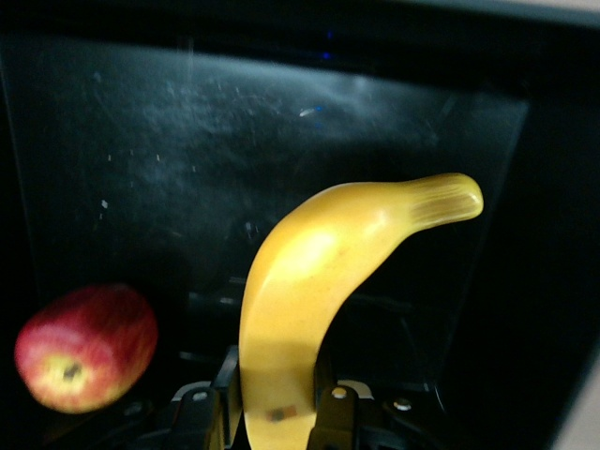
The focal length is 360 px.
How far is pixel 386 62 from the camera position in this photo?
194 mm

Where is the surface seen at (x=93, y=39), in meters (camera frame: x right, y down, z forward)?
(-0.116, -0.104, 0.199)

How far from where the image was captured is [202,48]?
19.7 cm

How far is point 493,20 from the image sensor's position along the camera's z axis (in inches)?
4.69

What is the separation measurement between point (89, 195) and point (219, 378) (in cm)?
16.5

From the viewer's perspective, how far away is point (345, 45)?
0.617ft

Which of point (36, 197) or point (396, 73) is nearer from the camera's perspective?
point (396, 73)

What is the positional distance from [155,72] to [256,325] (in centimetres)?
15.7

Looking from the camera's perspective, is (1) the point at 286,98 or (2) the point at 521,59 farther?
(1) the point at 286,98

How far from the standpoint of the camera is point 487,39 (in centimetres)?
14.3

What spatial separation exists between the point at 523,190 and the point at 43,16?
27.9 cm

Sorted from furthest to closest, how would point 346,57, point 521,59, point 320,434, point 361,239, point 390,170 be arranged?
point 390,170 > point 346,57 > point 521,59 > point 361,239 > point 320,434

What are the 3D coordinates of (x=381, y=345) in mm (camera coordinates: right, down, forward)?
(56, 84, 262)

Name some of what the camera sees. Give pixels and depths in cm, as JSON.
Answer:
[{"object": "banana", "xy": [319, 271], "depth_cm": 12.6}, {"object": "glossy box floor", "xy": [187, 140], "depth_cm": 21.6}]

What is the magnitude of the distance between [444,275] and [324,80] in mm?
145

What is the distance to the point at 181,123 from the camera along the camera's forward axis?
0.212 metres

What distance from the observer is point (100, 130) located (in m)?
0.217

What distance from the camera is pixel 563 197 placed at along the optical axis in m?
0.179
